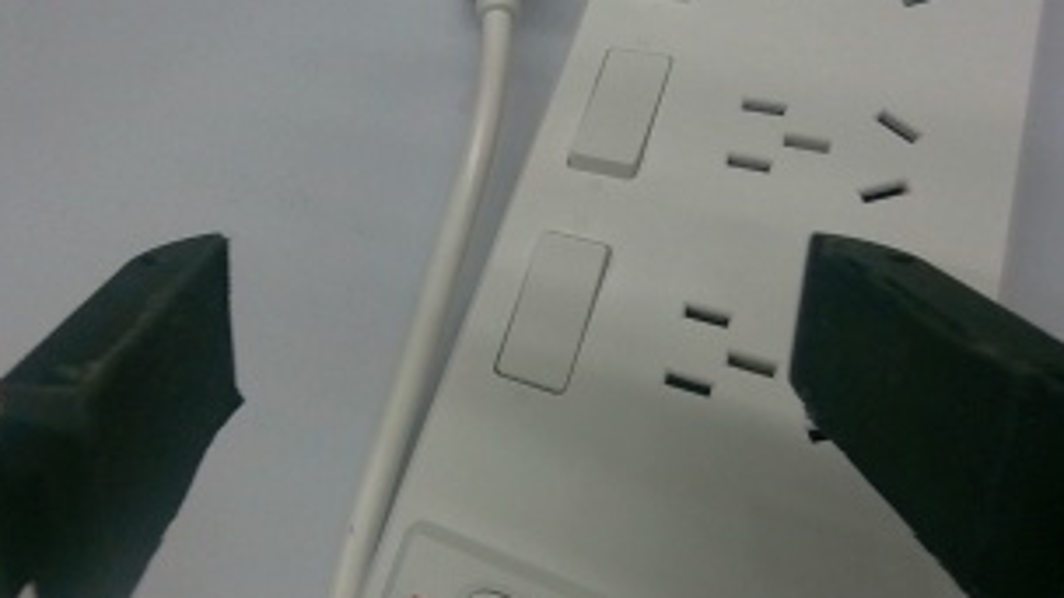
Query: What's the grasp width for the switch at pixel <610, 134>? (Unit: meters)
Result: It measures about 0.013 meters.
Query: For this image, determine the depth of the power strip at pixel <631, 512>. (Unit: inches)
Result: I'd say 4.9 inches.
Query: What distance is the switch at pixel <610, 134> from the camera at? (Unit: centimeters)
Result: The depth is 15.2 centimeters.
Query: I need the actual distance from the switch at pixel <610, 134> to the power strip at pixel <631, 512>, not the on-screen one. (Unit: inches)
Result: It comes to 2.8 inches.
